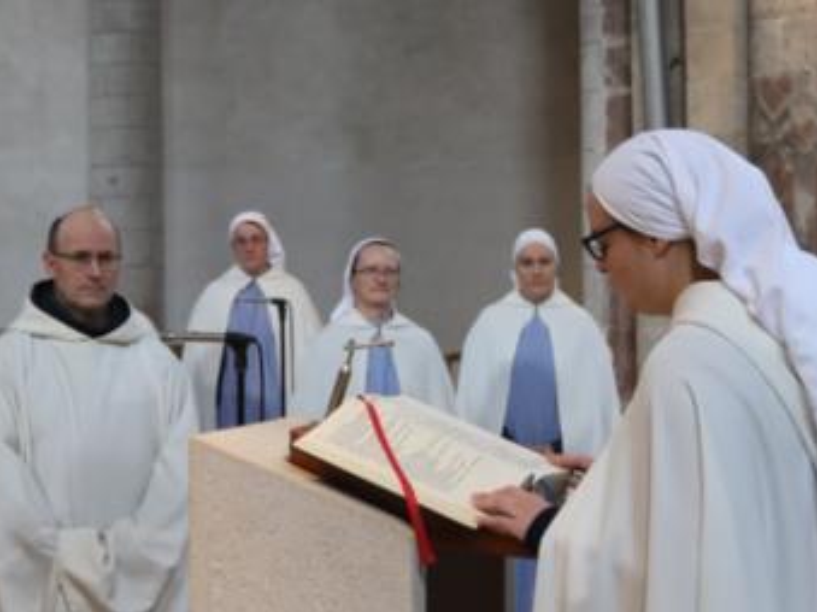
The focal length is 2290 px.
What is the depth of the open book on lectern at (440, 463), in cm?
334.0
